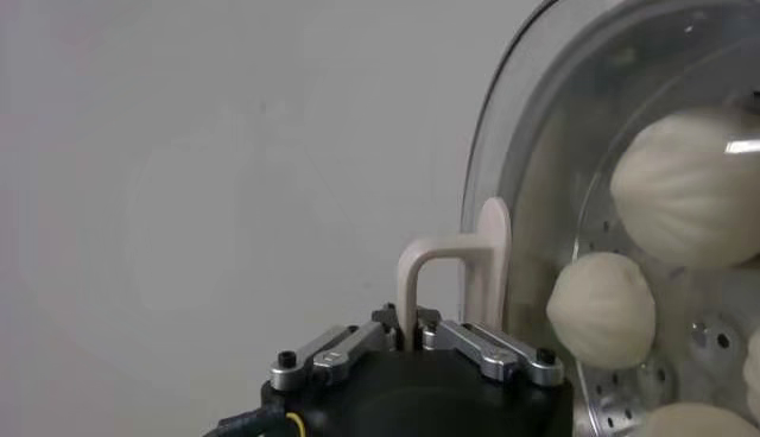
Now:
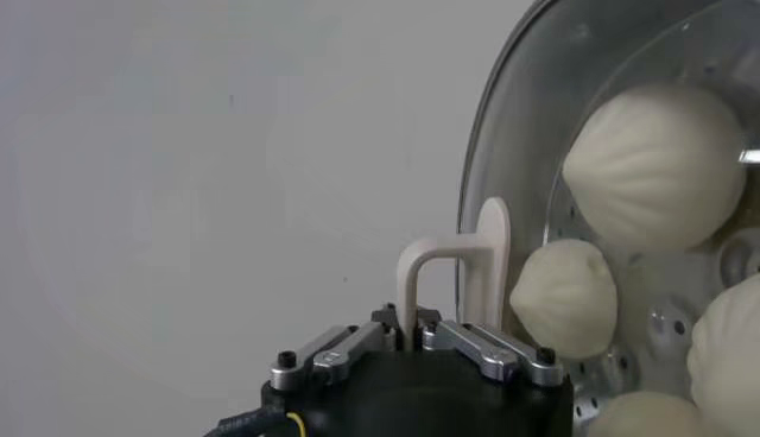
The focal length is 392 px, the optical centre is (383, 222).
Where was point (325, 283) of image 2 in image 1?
[347, 289]
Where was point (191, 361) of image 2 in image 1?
[211, 363]
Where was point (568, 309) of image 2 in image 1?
[606, 320]
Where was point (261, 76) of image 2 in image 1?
[291, 84]
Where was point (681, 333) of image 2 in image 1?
[724, 346]
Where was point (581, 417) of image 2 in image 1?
[612, 427]
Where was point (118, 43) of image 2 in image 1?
[152, 49]
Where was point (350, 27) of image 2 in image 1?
[380, 39]
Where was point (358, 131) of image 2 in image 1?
[383, 140]
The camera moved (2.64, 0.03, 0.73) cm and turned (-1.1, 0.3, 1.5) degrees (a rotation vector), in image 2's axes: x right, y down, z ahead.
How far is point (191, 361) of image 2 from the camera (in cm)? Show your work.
Same point in image 1: (211, 363)
Lens distortion: small
Without the rotation = (211, 363) rotated by (1.1, -0.3, -1.5) degrees = (213, 359)
Shift in x = 213 − 191 = 22 px
Pixels from centre = 213 − 383 = -170 px
Depth = (focal length × move right − pixels from centre × move ahead) ÷ shift = (392 × 2.64 − (-170) × 0.73) ÷ 22 = (1034.88 − (-124.1)) ÷ 22 = 1158.98 ÷ 22 = 52.7 cm
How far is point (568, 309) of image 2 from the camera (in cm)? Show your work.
Same point in image 1: (606, 320)
Lens distortion: small
Without the rotation = (606, 320) rotated by (1.1, -0.3, -1.5) degrees = (605, 306)
Shift in x = 605 − 568 = 37 px
Pixels from centre = 605 − 383 = 222 px
Depth = (focal length × move right − pixels from centre × move ahead) ÷ shift = (392 × 2.64 − 222 × 0.73) ÷ 37 = (1034.88 − 162.06) ÷ 37 = 872.82 ÷ 37 = 23.6 cm
